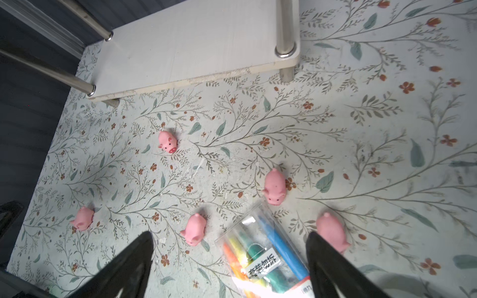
### Quick one: lateral offset from the jaws to the smooth pink pig located at column 82, row 222 (m)?
0.322 to the left

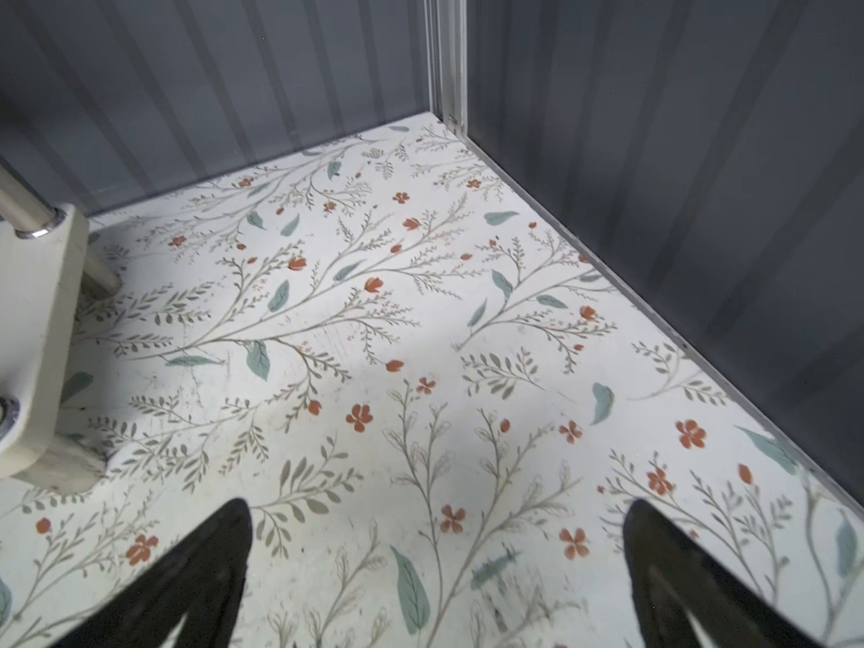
### Quick one: lateral offset from the jaws to the post located at column 6, row 198 (m)?
0.278 to the left

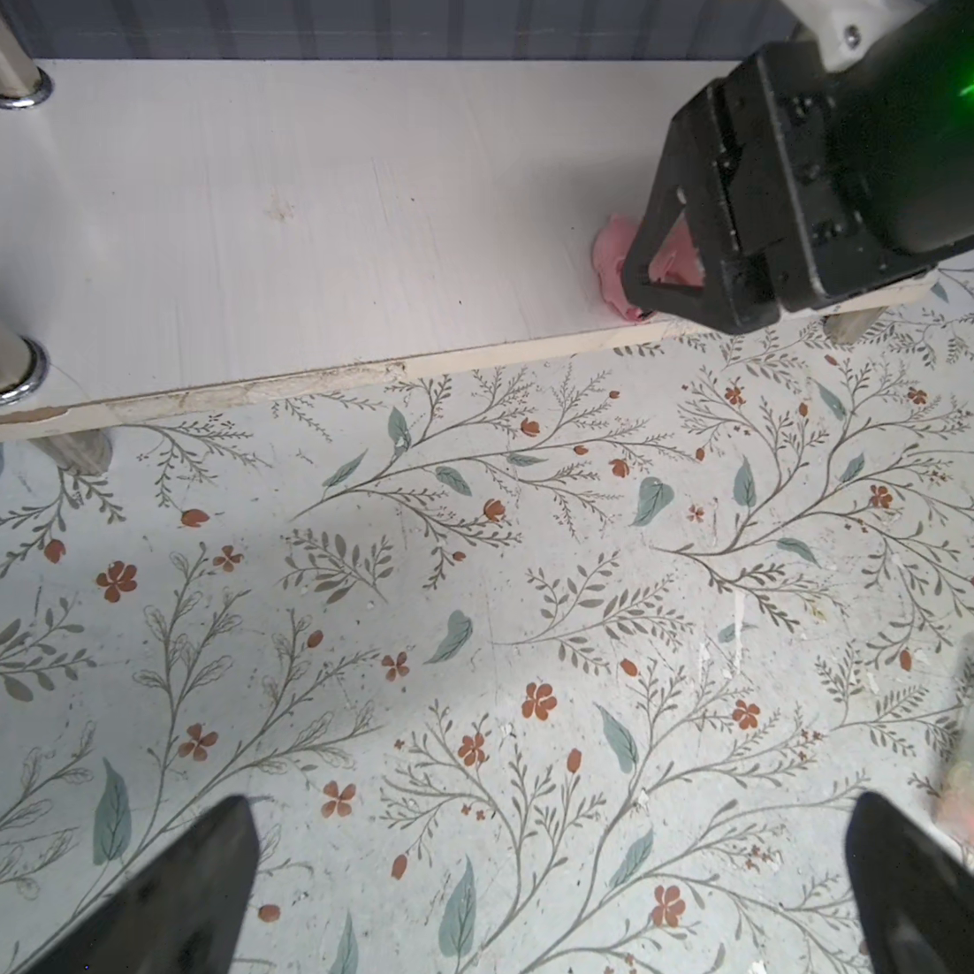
### Quick one: lateral offset from the jaws to the metal post located at column 16, row 85 (m)?
0.247 to the left

